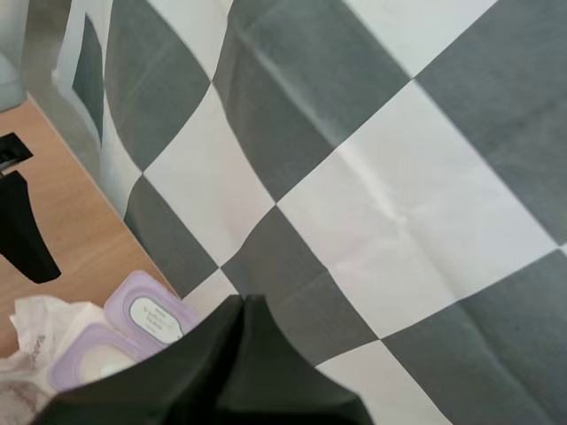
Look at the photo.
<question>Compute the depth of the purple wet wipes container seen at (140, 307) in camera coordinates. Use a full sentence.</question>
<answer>In camera coordinates, the purple wet wipes container seen at (140, 307) has a depth of 35.2 centimetres.</answer>
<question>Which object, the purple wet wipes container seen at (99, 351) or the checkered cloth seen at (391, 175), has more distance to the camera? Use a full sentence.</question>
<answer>Of the two, the purple wet wipes container seen at (99, 351) and the checkered cloth seen at (391, 175), the farther is the purple wet wipes container.</answer>
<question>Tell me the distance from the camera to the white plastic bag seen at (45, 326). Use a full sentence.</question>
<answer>The camera is separated from the white plastic bag seen at (45, 326) by 31.2 centimetres.</answer>
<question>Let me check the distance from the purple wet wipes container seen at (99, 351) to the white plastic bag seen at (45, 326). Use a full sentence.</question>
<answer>The Euclidean distance from the purple wet wipes container seen at (99, 351) to the white plastic bag seen at (45, 326) measures 5.4 centimetres.</answer>
